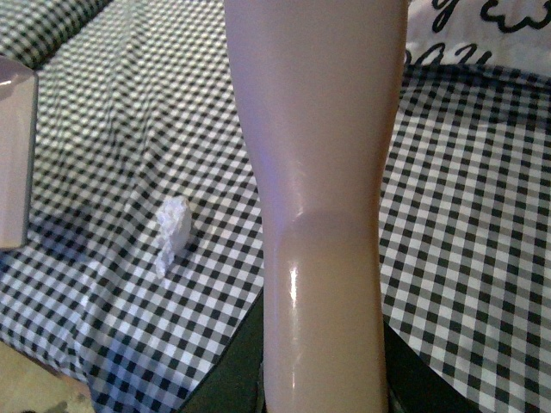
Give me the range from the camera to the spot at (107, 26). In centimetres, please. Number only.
76.1
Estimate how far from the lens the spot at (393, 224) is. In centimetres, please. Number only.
40.5
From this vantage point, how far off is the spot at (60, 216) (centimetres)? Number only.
49.1
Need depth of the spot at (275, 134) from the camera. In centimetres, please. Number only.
7.2
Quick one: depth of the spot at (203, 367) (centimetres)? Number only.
35.3
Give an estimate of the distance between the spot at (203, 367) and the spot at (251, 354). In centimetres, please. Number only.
32.1
